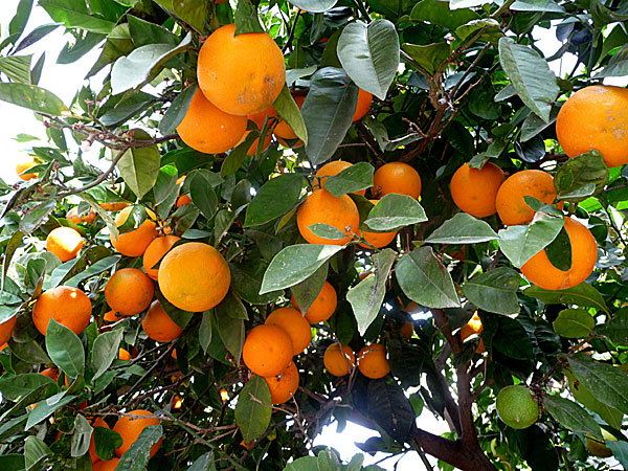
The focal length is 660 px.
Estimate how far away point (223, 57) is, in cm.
53.3
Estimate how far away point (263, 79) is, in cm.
54.5
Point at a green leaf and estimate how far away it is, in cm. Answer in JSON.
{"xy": [328, 112], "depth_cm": 63.0}
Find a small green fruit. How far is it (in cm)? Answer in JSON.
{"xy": [517, 406], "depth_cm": 83.1}
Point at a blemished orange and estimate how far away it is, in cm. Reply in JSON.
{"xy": [241, 70], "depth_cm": 53.1}
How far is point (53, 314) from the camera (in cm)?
81.3
